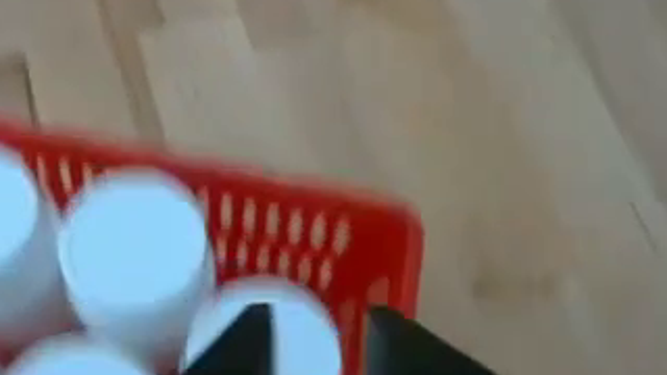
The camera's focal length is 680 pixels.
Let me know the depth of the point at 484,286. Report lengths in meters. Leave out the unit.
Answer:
0.248
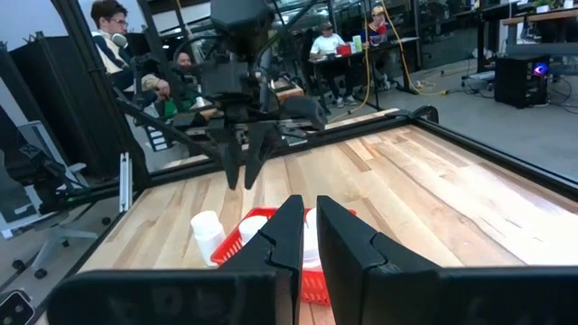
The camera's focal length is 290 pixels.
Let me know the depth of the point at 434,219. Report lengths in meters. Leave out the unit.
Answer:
0.404
